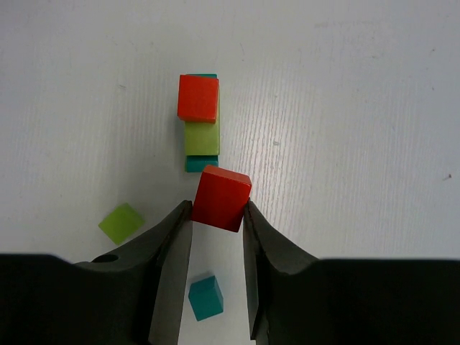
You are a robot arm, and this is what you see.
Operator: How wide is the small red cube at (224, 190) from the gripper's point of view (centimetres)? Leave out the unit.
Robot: 2.3
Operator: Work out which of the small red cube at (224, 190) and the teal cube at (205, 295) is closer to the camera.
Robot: small red cube
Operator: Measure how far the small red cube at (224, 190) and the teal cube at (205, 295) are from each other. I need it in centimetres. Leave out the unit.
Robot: 15.2
